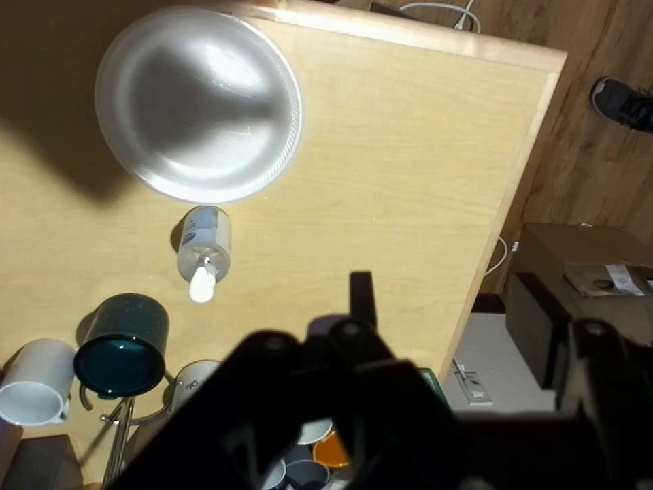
What's the camera's distance to the plate located at (201, 109)? Use cm. Number only.
57.3

What depth would a depth sensor at the camera report for the bottle located at (203, 234)? Use cm. Number only.
56.7

The surface at (564, 143) is how far from the camera? Use cm. Number only.
160.1

What's the distance to the surface at (34, 95) from the camera position? Use cm. Number only.
54.0

Quick check: how far is the plate located at (201, 109) from the bottle located at (203, 234)? Use cm. Number only.
14.2

